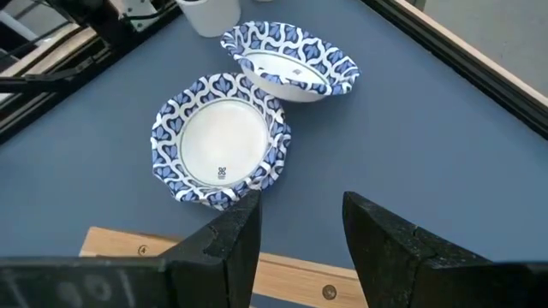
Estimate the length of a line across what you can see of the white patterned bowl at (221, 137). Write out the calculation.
Physical size ~ 17.5 cm
Opposite edges: (164, 182), (277, 101)
Size in the image = sqrt((277 - 164)**2 + (182 - 101)**2) = 139 px
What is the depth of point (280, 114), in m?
0.350
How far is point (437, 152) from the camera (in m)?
0.353
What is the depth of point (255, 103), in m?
0.391
